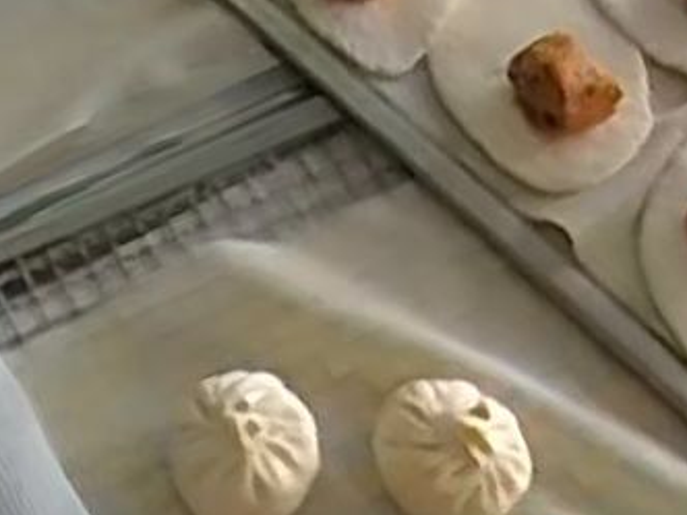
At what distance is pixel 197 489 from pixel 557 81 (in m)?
0.219

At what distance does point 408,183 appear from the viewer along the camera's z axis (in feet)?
2.197

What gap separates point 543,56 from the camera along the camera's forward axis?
2.149 feet

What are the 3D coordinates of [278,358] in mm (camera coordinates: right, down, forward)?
(-25, 39, 629)

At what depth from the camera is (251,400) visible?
579mm

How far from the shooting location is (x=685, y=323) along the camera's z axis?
633mm

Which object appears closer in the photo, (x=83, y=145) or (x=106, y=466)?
(x=106, y=466)

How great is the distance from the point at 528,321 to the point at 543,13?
0.458 ft

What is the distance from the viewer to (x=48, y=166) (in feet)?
2.202

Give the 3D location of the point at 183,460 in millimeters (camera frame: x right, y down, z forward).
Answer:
(-57, 72, 584)

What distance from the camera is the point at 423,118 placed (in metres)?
0.678

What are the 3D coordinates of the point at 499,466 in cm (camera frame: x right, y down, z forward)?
(5.6, 7.4, 57.9)

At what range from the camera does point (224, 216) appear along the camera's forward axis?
662mm

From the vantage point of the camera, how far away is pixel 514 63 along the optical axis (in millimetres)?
666

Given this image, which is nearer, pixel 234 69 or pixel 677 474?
pixel 677 474

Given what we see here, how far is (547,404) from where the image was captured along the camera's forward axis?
62.6cm

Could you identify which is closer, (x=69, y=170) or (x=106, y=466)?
(x=106, y=466)

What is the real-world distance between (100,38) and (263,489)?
0.758ft

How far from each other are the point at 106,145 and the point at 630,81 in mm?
222

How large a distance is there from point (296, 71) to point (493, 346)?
14.8cm

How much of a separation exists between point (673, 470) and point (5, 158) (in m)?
0.295
